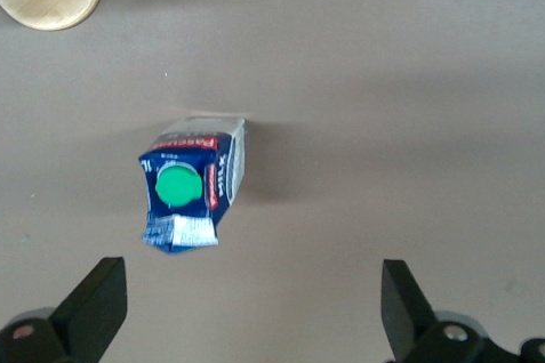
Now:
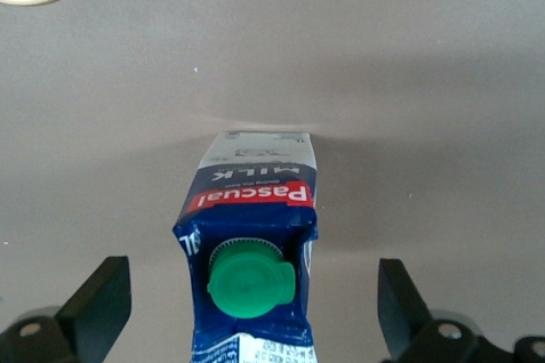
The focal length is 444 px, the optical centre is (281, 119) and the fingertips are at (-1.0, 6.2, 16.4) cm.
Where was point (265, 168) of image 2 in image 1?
[198, 133]
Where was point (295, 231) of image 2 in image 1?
[203, 160]
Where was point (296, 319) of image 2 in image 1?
[202, 205]
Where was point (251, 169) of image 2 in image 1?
[190, 133]
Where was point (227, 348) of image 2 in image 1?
[167, 223]
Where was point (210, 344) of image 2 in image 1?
[157, 218]
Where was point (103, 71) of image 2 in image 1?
[102, 75]
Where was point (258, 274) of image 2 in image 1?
[182, 181]
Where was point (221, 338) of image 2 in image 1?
[163, 216]
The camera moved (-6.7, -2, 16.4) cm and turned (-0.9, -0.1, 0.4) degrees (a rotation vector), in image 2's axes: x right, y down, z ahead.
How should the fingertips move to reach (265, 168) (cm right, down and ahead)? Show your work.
Match in image 1: (198, 133)
Lens distortion: small
Corrected for the turn = (198, 133) rotated by (0.9, 0.1, -0.4) degrees = (199, 127)
Disparity in x = 199 − 265 = -66 px
Pixels from centre = 199 − 281 = -82 px
Depth = (focal length × move right − pixels from centre × move ahead) / disparity = (444 × (-6.7) − (-82) × 16.4) / (-66) = (-2974.8 − (-1344.8)) / (-66) = -1630 / (-66) = 24.7 cm
Right of the camera = (x − centre x) × depth / focal length = (265 − 281) × 24.7 / 444 = -0.9 cm
Down from the camera = (y − centre y) × depth / focal length = (168 − 119) × 24.7 / 444 = 2.7 cm
From the fingertips = (right, down, depth) − fingertips = (-0.9, 2.7, 24.7) − (-1.0, 6.2, 16.4) = (0.1, -3.5, 8.3) cm
Would the fingertips close on that exact spot? no
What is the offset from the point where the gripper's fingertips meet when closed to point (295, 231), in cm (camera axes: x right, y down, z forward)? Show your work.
Match in image 1: (203, 160)
Lens distortion: small
Corrected for the turn = (203, 160) rotated by (0.9, 0.1, -0.4) degrees = (204, 154)
Disparity in x = 204 − 295 = -91 px
Pixels from centre = 204 − 281 = -77 px
Depth = (focal length × move right − pixels from centre × move ahead) / disparity = (444 × (-6.7) − (-77) × 16.4) / (-91) = (-2974.8 − (-1262.8)) / (-91) = -1712 / (-91) = 18.8 cm
Right of the camera = (x − centre x) × depth / focal length = (295 − 281) × 18.8 / 444 = 0.6 cm
Down from the camera = (y − centre y) × depth / focal length = (231 − 119) × 18.8 / 444 = 4.7 cm
From the fingertips = (right, down, depth) − fingertips = (0.6, 4.7, 18.8) − (-1.0, 6.2, 16.4) = (1.6, -1.5, 2.4) cm
Would the fingertips close on that exact spot? no
